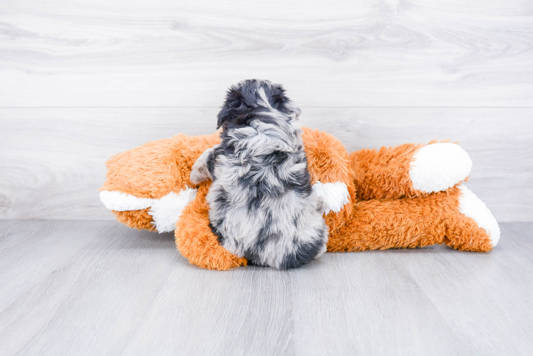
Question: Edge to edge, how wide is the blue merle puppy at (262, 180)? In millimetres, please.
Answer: 154

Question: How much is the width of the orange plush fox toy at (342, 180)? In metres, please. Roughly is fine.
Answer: 0.18

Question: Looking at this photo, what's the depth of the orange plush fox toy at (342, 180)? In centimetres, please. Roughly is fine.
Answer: 73

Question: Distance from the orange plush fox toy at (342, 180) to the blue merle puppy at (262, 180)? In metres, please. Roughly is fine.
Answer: 0.13

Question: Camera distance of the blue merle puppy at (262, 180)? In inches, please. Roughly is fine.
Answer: 26

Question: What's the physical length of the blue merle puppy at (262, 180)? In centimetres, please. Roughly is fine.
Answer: 25

